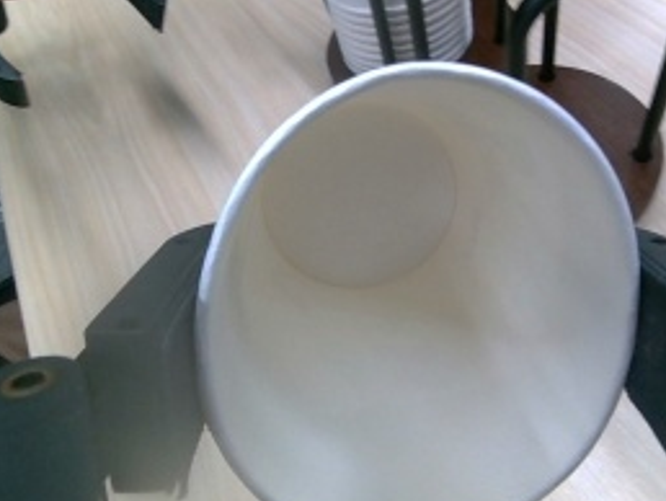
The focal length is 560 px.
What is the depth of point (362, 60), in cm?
28.8
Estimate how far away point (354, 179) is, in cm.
13.9
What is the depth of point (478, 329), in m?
0.119
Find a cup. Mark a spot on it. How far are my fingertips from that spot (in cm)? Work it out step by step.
Where the fingertips would meet: at (409, 256), depth ≈ 11.2 cm
Cup: at (419, 303), depth ≈ 14.1 cm
Ahead = object depth - fingertip depth = 14.1 - 11.2 = 2.9 cm
Right of the fingertips ≈ 0.5 cm
Down from the fingertips ≈ 1.3 cm
Distance = √(ahead² + right² + down²) = √(2.9² + 0.5² + 1.3²) = 3.2 cm
